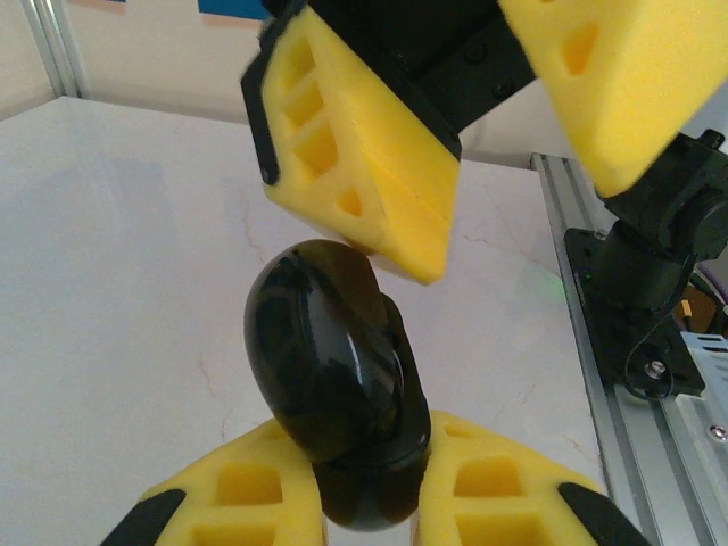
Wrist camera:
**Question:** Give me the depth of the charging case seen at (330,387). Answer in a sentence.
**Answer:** Seen from the camera, the charging case seen at (330,387) lies at a depth of 6.0 cm.

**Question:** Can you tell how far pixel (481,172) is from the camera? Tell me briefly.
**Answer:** In camera coordinates, pixel (481,172) has a depth of 57.7 cm.

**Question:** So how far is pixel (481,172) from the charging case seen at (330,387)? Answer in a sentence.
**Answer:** The 3D distance between pixel (481,172) and the charging case seen at (330,387) comes to 55.9 cm.

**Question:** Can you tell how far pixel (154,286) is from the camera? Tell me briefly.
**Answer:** The distance from the camera to pixel (154,286) is 36.1 cm.

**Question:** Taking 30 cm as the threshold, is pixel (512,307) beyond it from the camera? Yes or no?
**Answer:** Yes

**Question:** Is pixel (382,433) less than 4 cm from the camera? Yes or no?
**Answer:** No

